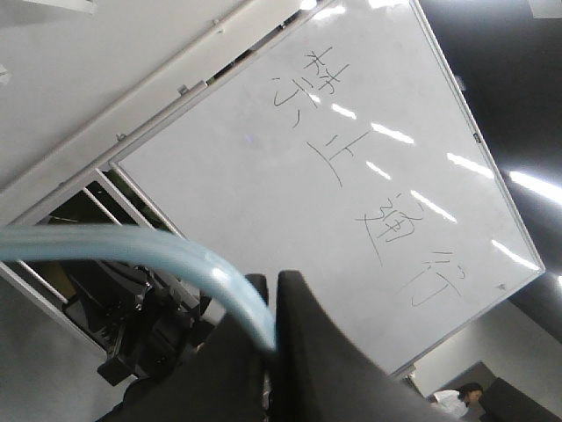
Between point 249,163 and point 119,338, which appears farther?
point 249,163

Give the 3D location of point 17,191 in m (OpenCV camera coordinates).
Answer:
(-0.813, -0.004, 1.392)

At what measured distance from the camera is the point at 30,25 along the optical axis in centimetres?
122.2

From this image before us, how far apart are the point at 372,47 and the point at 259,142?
381 millimetres

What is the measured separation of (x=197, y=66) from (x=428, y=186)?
0.800 metres

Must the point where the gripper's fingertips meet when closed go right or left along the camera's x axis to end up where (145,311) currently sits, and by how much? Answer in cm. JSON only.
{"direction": "left", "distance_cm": 11.5}

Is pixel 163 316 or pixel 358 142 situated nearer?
pixel 163 316

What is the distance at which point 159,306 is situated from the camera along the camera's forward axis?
15.91 inches

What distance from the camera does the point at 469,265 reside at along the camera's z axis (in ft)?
4.510

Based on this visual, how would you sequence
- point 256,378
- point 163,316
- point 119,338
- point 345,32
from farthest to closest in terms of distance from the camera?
point 345,32, point 163,316, point 119,338, point 256,378

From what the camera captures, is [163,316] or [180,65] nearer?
[163,316]

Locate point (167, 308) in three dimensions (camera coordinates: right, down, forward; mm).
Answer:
(-99, 108, 408)

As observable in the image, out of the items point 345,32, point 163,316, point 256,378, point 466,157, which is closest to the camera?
point 256,378

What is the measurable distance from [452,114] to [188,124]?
2.379 feet

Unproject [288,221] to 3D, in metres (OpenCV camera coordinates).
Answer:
(0.045, 0.082, 1.236)

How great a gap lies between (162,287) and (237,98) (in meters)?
0.772

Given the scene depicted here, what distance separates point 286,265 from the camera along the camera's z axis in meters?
1.278

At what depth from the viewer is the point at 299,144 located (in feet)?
3.851

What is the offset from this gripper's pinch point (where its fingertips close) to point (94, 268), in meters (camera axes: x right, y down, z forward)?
(-0.157, 0.037, 0.263)

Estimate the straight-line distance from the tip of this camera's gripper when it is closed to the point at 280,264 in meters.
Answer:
1.167

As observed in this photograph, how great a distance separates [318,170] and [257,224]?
22.9 cm

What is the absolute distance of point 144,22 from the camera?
4.251 feet

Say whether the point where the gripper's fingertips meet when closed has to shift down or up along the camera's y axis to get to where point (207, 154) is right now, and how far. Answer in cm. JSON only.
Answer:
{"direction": "up", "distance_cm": 13.1}

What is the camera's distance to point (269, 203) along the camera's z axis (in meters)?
1.211

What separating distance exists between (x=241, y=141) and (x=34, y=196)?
0.744 meters

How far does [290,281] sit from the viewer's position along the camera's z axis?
108mm

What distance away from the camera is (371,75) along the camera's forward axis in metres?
1.147
